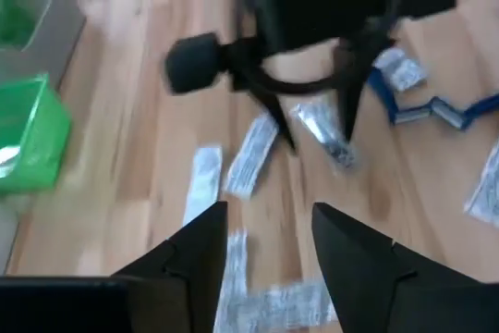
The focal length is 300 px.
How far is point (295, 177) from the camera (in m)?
0.26
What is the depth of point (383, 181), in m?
0.24
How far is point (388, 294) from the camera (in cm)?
6.1
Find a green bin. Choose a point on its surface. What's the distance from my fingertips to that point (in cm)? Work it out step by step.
Where the fingertips would meet: at (271, 221), depth ≈ 11.0 cm
Green bin: at (8, 118), depth ≈ 36.3 cm
Forward = object depth - fingertip depth = 36.3 - 11.0 = 25.3 cm
Right of the fingertips ≈ -29.9 cm
Down from the fingertips ≈ -8.1 cm
Total distance = √(forward² + right² + down²) = √(25.3² + (-29.9)² + (-8.1)²) = 40.0 cm
